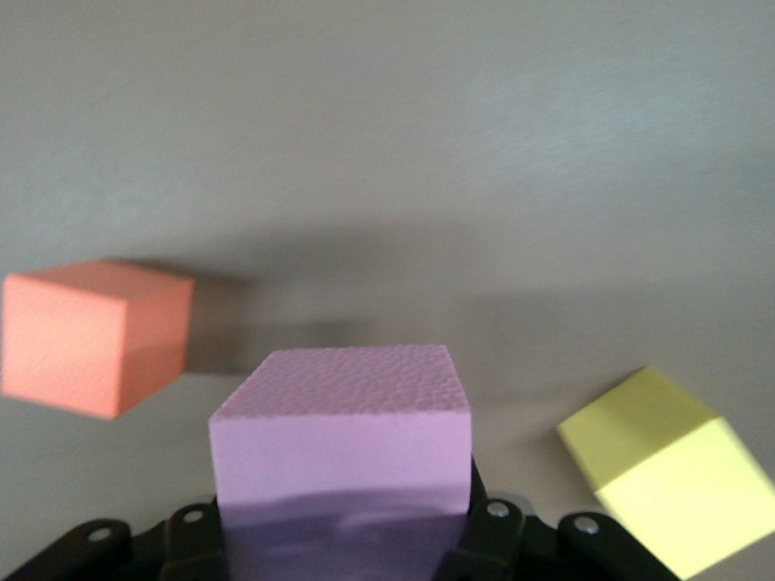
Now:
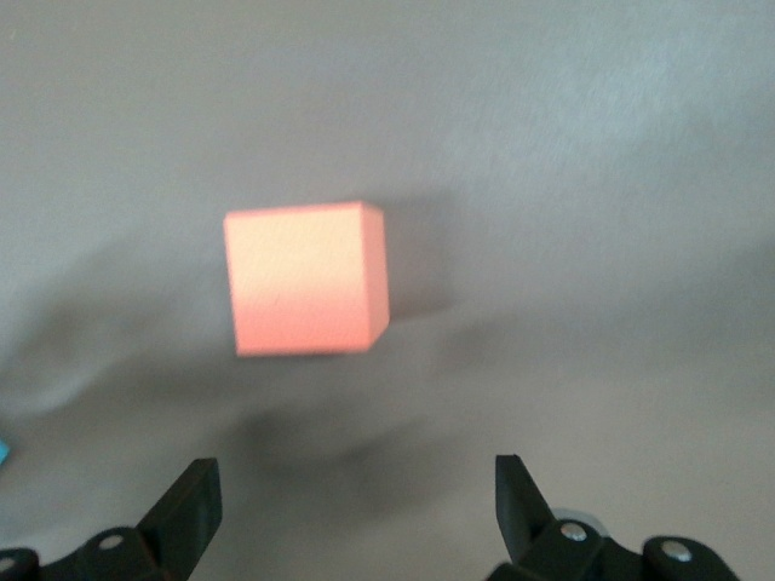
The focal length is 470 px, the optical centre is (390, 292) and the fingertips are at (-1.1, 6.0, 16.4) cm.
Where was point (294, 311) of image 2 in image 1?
[55, 372]
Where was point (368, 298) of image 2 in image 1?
[123, 375]
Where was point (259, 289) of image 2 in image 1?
[28, 345]
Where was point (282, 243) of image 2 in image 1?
[53, 313]
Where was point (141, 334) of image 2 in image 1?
out of view
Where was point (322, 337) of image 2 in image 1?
[75, 399]
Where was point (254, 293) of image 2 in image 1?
[23, 347]
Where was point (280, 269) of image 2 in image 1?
[48, 334]
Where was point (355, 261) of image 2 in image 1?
[114, 346]
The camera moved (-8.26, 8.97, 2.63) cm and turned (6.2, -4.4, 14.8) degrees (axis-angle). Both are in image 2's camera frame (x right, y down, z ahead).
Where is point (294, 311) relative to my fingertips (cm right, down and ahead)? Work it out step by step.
In image 1: (55, 372)
Lens distortion: small
Corrected for the turn = (55, 372) rotated by (-6.2, 4.4, -14.8) degrees = (133, 498)
Shift in y = 498 - 311 = 187 px
Pixels from centre = 498 - 292 = 206 px
Depth = (focal length * move down - pixels from centre * move ahead) / shift = (470 * 8.97 - 206 * 2.63) / 187 = (4215.9 - 541.78) / 187 = 3674.12 / 187 = 19.6 cm
Right of the camera = (x - centre x) * depth / focal length = (294 - 390) * 19.6 / 470 = -4.0 cm
Down from the camera = (y - centre y) * depth / focal length = (311 - 292) * 19.6 / 470 = 0.8 cm
Offset = (right, down, depth) - fingertips = (-4.0, 0.8, 19.6) - (-1.1, 6.0, 16.4) = (-2.9, -5.2, 3.2) cm
If I closed now, would that point be between the fingertips? no
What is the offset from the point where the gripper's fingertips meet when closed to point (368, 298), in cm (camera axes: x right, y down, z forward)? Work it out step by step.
In image 1: (123, 375)
Lens distortion: small
Corrected for the turn = (123, 375) rotated by (-6.2, 4.4, -14.8) degrees = (197, 485)
Shift in y = 485 - 298 = 187 px
Pixels from centre = 485 - 292 = 193 px
Depth = (focal length * move down - pixels from centre * move ahead) / shift = (470 * 8.97 - 193 * 2.63) / 187 = (4215.9 - 507.59) / 187 = 3708.31 / 187 = 19.8 cm
Right of the camera = (x - centre x) * depth / focal length = (368 - 390) * 19.8 / 470 = -0.9 cm
Down from the camera = (y - centre y) * depth / focal length = (298 - 292) * 19.8 / 470 = 0.3 cm
Offset = (right, down, depth) - fingertips = (-0.9, 0.3, 19.8) - (-1.1, 6.0, 16.4) = (0.2, -5.7, 3.4) cm
If I closed now, would that point be between the fingertips? no
